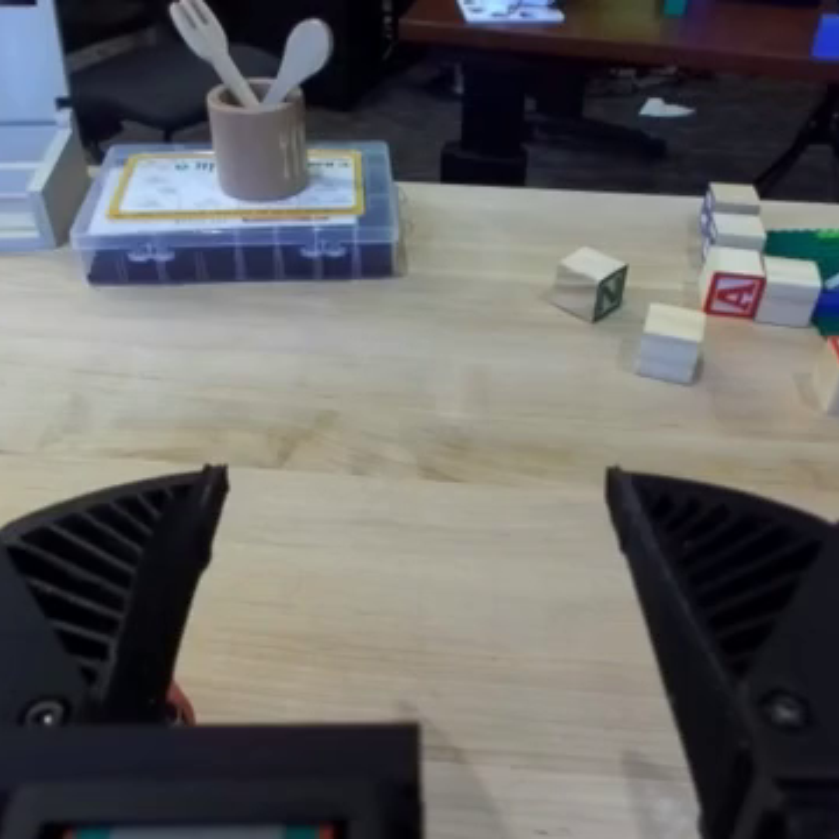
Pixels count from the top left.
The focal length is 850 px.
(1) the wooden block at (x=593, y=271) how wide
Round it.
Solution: 4 cm
